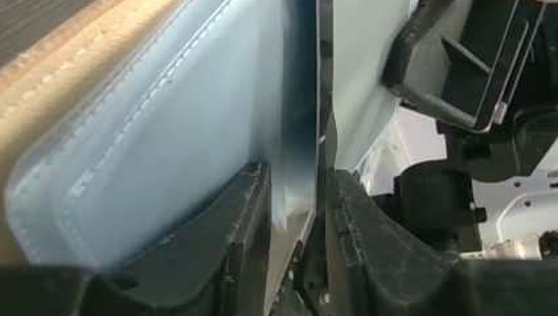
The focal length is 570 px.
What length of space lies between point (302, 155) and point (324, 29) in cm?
3.7

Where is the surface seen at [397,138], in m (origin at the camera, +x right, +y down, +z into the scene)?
(0.176, -0.030, 0.843)

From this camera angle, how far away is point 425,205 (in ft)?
1.651

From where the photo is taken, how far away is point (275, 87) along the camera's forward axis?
12.8cm

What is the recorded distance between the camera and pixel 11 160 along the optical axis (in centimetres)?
7.5

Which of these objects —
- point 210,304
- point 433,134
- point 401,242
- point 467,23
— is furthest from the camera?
point 433,134

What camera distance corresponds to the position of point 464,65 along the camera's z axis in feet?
0.713

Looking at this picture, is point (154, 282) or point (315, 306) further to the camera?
point (315, 306)

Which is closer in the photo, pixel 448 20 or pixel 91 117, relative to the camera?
pixel 91 117

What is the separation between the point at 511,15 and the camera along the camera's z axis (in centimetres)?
21.8

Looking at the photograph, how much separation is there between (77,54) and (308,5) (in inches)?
2.26

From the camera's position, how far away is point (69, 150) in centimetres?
7.7

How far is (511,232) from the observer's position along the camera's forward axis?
477 mm

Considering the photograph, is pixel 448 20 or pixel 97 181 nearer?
pixel 97 181

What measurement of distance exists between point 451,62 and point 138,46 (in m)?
0.161

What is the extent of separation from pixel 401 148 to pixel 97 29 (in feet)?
2.622

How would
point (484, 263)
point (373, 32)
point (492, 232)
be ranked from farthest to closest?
1. point (492, 232)
2. point (373, 32)
3. point (484, 263)

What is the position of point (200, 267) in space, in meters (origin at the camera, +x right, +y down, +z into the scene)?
(-0.011, 0.015, 0.082)

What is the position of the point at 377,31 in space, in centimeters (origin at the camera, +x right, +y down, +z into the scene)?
(2.6, -3.4, 15.0)

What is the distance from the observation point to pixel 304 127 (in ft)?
0.471

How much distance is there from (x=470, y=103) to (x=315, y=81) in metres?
0.109

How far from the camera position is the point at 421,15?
6.65 inches

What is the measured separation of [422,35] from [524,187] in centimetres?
35.0
